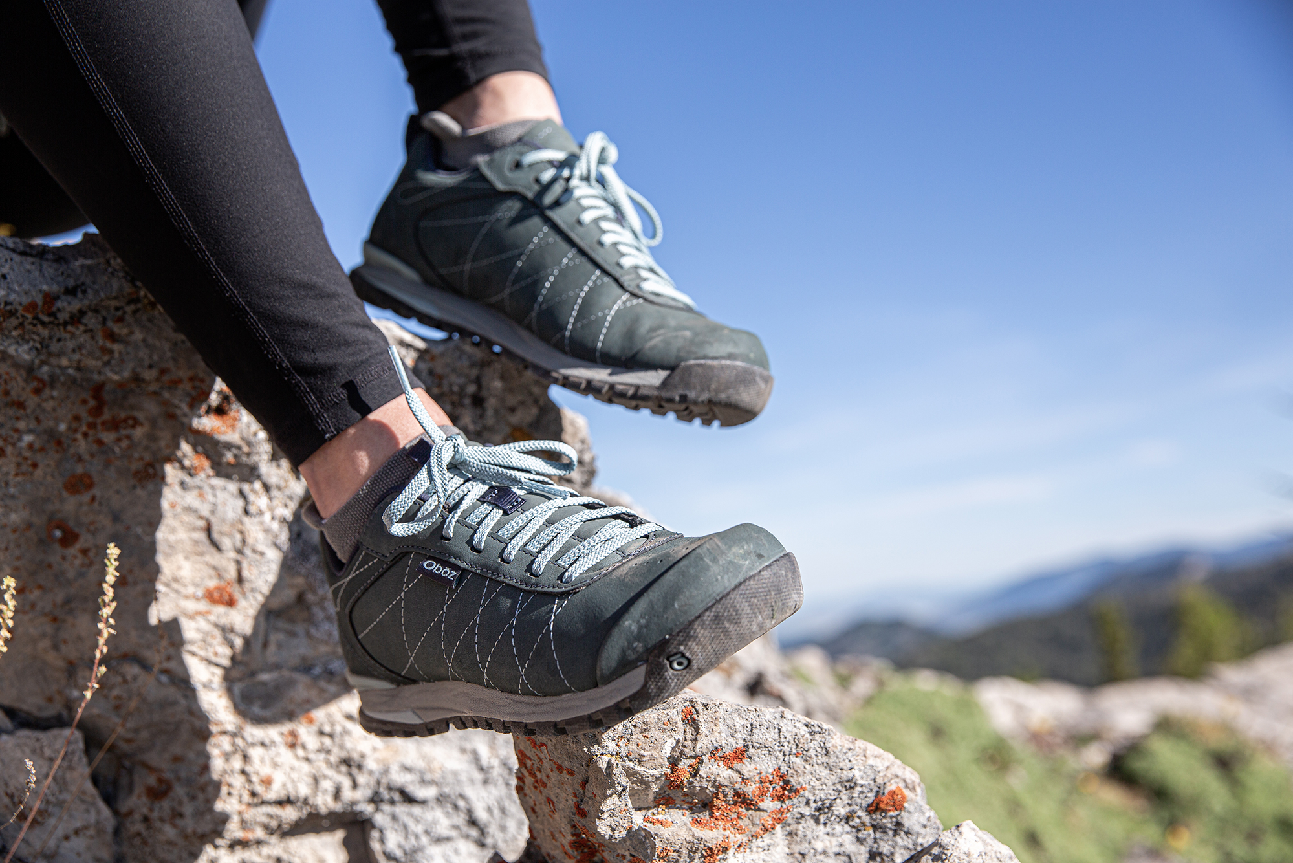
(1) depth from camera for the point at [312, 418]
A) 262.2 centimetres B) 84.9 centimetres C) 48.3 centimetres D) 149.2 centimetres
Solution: C)
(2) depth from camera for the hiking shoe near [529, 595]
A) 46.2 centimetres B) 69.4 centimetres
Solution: A)
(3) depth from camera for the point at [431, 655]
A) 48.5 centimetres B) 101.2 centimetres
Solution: A)
